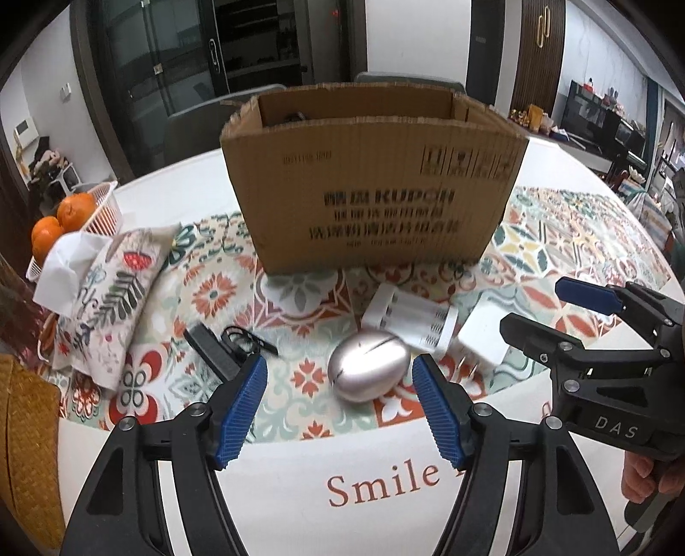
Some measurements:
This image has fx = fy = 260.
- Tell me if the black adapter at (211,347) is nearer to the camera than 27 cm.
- Yes.
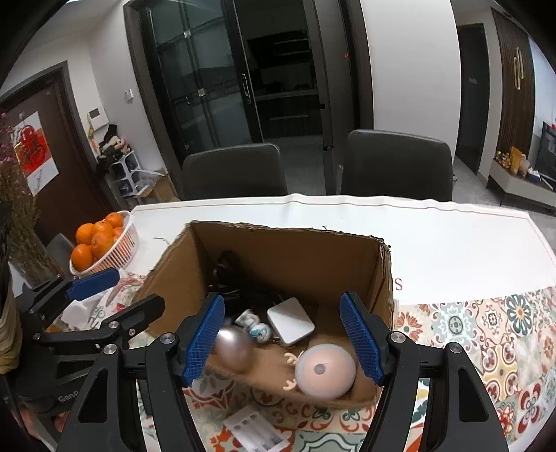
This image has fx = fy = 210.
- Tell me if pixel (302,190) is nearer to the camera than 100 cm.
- No.
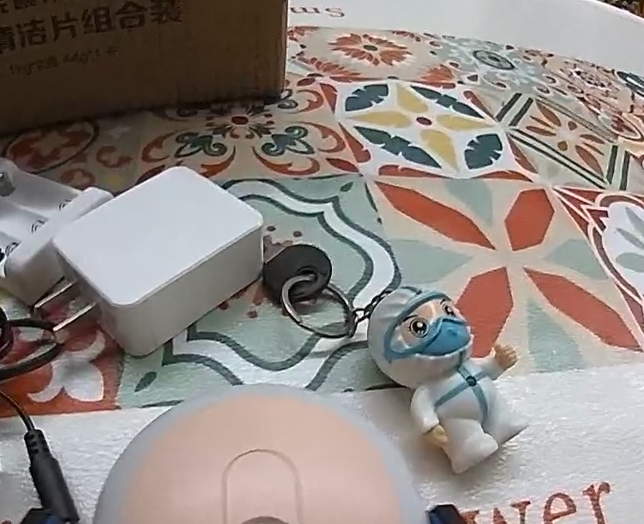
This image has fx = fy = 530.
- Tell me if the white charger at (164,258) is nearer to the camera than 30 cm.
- Yes.
